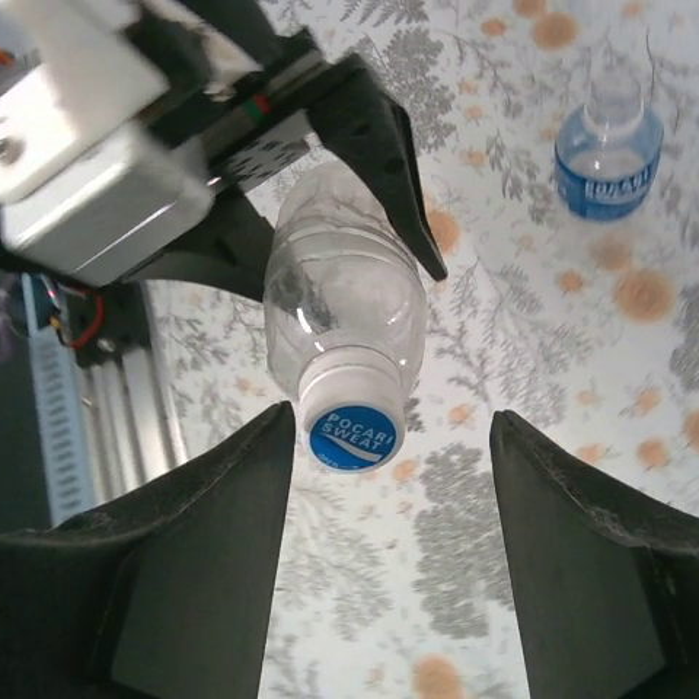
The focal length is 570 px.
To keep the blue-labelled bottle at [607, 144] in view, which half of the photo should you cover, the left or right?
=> Left.
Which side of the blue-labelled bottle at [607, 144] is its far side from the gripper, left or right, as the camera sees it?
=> Right.
